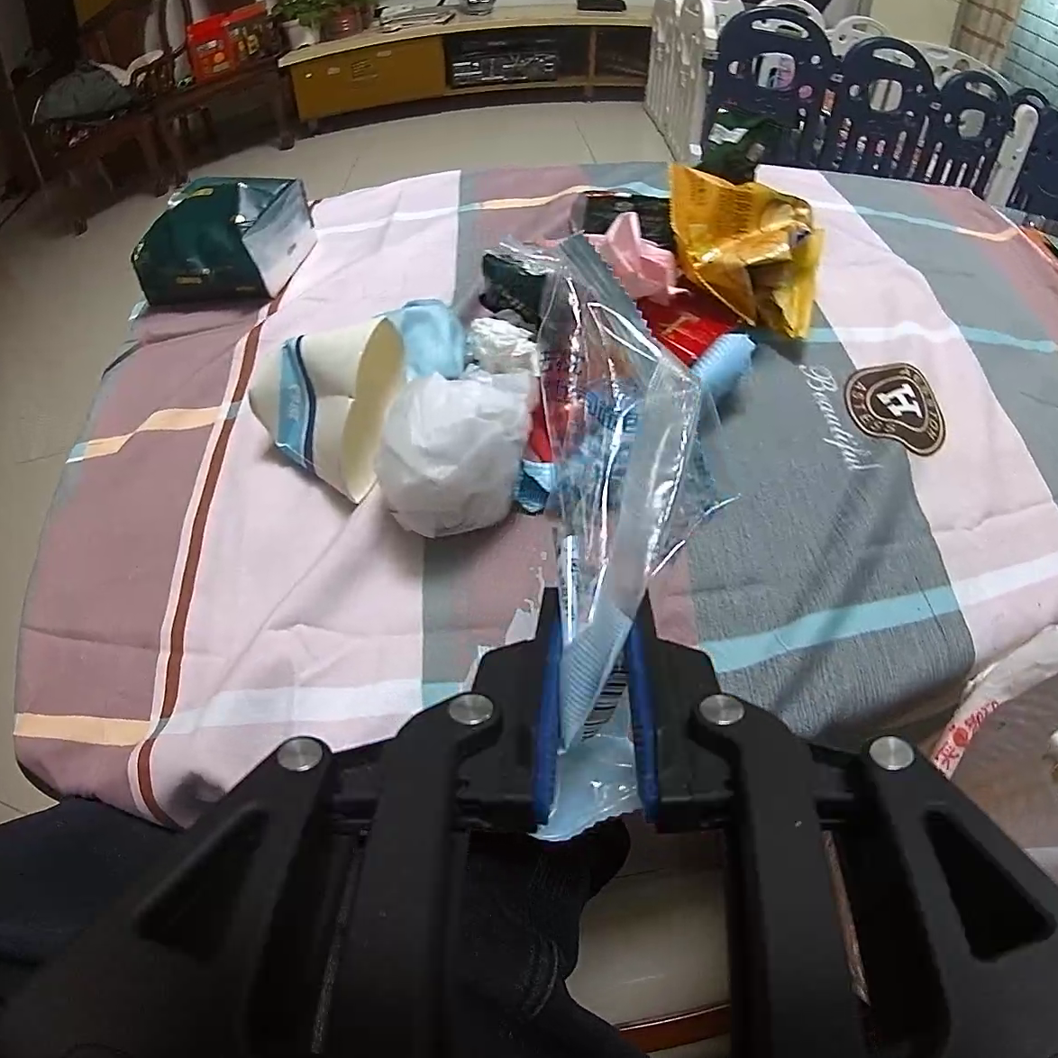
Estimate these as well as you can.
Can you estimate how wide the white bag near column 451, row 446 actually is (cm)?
6.2 centimeters, roughly.
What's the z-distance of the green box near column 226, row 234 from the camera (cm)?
About 33.6 centimeters.
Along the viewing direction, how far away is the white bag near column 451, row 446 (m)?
Depth: 0.225 meters.
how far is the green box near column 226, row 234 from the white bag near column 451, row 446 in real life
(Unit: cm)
Estimated: 30.5 centimeters.
